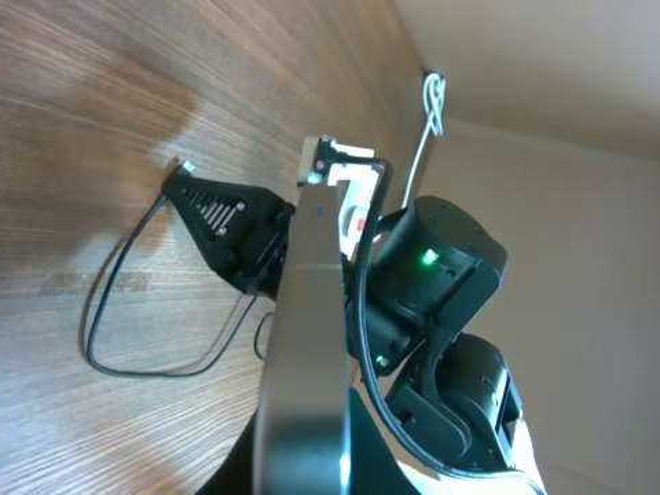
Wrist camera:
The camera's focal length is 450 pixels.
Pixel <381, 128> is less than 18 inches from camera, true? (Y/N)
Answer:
N
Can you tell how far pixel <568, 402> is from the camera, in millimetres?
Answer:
884 millimetres
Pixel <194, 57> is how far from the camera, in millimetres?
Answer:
319 millimetres
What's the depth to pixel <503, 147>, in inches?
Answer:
38 inches
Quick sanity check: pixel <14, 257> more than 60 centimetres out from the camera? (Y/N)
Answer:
N
